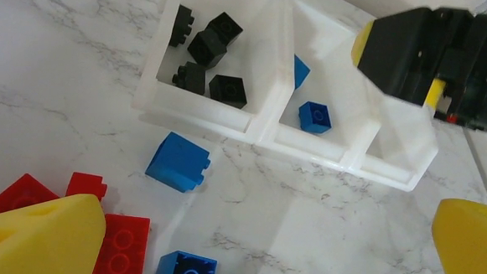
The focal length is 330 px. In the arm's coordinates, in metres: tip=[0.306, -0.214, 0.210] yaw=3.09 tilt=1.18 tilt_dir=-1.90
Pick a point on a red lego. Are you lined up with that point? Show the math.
Red lego: pixel (117, 271)
Going straight down, the gripper lands at: (120, 272)
Gap right in the picture ≈ -0.002 m
Gap up in the picture ≈ 0.001 m
Picture right, in the arm's axes = (cos(yaw), sin(yaw)) = (cos(3.09), sin(3.09)) = (-0.999, 0.052)
Picture up, in the arm's axes = (-sin(yaw), cos(yaw)) = (-0.052, -0.999)
Move = gap right × picture right + gap up × picture up = -0.002 × (-0.999, 0.052) + 0.001 × (-0.052, -0.999) = (0.002, -0.001) m
Target = tip + move = (0.306, -0.214) + (0.002, -0.001) = (0.308, -0.215) m
Length of the move = √(0.002² + (-0.001)²) = 0.002 m
Lined up (within 0.02 m)? 0.002 < 0.02, so yes
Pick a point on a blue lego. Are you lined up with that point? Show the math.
Blue lego: pixel (178, 162)
Going straight down, the gripper lands at: (120, 272)
Gap right in the picture ≈ 0.023 m
Gap up in the picture ≈ 0.082 m
Picture right, in the arm's axes = (cos(yaw), sin(yaw)) = (cos(3.09), sin(3.09)) = (-0.999, 0.052)
Picture up, in the arm's axes = (-sin(yaw), cos(yaw)) = (-0.052, -0.999)
Move = gap right × picture right + gap up × picture up = 0.023 × (-0.999, 0.052) + 0.082 × (-0.052, -0.999) = (-0.027, -0.081) m
Target = tip + move = (0.306, -0.214) + (-0.027, -0.081) = (0.279, -0.295) m
Length of the move = √((-0.027)² + (-0.081)²) = 0.085 m
Lined up (within 0.02 m)? 0.085 ≥ 0.02, so no
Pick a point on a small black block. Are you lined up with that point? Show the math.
Small black block: pixel (227, 90)
Going straight down, the gripper lands at: (120, 272)
Gap right in the picture ≈ 0.061 m
Gap up in the picture ≈ 0.175 m
Picture right, in the arm's axes = (cos(yaw), sin(yaw)) = (cos(3.09), sin(3.09)) = (-0.999, 0.052)
Picture up, in the arm's axes = (-sin(yaw), cos(yaw)) = (-0.052, -0.999)
Move = gap right × picture right + gap up × picture up = 0.061 × (-0.999, 0.052) + 0.175 × (-0.052, -0.999) = (-0.070, -0.172) m
Target = tip + move = (0.306, -0.214) + (-0.070, -0.172) = (0.236, -0.386) m
Length of the move = √((-0.070)² + (-0.172)²) = 0.186 m
Lined up (within 0.02 m)? 0.186 ≥ 0.02, so no
